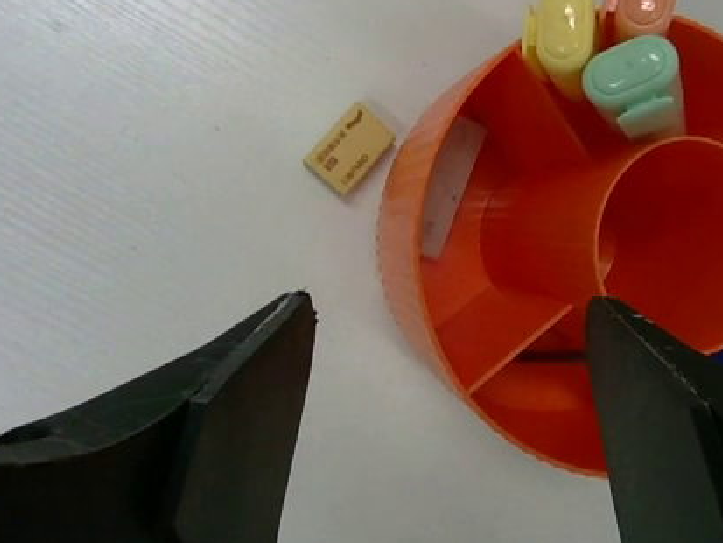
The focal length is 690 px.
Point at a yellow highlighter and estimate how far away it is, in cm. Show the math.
Position in the image: (559, 35)
Edges: (525, 30), (595, 44)
Apparent size = √((595 − 525)² + (44 − 30)²) = 71 px
Real size ≈ 1.9 cm
Distance = focal length × real size / apparent size = 690 × 1.9 / 71 = 18.5 cm
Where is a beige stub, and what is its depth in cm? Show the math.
Position in the image: (356, 141)
Edges: (324, 179), (377, 118)
Apparent size = √((377 − 324)² + (179 − 118)²) = 81 px
Real size ≈ 3.3 cm
Distance = focal length × real size / apparent size = 690 × 3.3 / 81 = 28.1 cm
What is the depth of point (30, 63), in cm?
25.1
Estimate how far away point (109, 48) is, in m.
0.258
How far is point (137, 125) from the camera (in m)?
0.261
